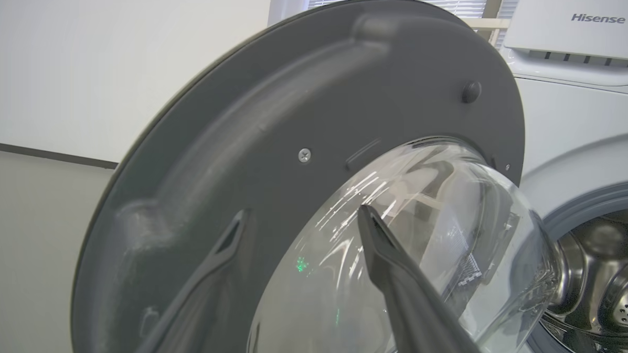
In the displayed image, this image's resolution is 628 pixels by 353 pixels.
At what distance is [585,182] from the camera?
29.6 cm

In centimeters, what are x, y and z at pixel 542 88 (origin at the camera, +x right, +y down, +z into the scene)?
(29.0, -11.2, 31.4)

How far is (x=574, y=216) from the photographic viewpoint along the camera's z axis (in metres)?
0.306

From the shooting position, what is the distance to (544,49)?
30.8 cm

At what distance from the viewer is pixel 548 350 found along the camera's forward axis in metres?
0.347

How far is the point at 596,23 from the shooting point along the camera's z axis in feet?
0.889

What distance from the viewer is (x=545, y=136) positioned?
320 mm

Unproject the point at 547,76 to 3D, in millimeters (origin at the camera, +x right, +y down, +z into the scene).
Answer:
(296, -126, 313)

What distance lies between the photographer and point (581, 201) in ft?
0.984

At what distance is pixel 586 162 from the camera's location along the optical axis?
0.296m

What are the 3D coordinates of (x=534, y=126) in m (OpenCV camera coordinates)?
(0.286, -0.064, 0.325)

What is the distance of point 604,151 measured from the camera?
11.12 inches
